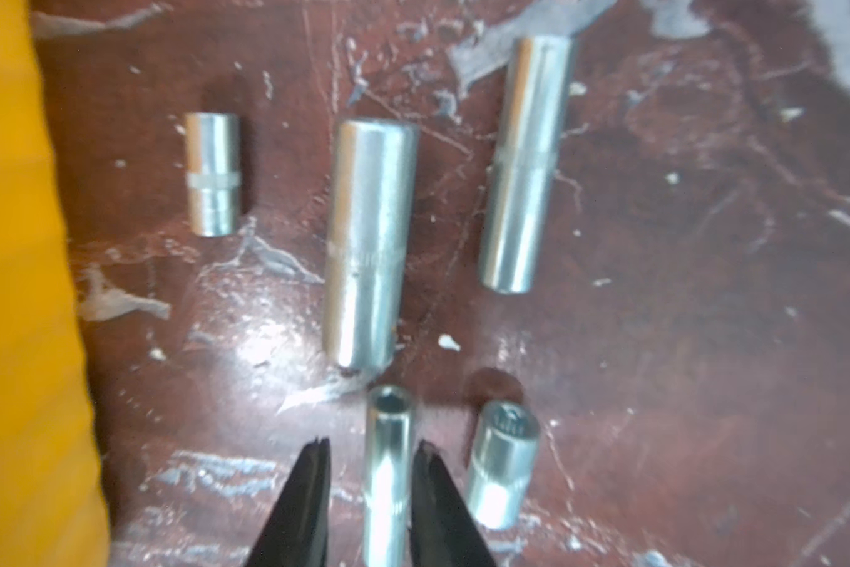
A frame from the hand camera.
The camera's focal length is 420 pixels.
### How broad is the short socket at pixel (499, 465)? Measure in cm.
1.4 cm

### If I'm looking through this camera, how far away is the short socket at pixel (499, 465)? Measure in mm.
99 mm

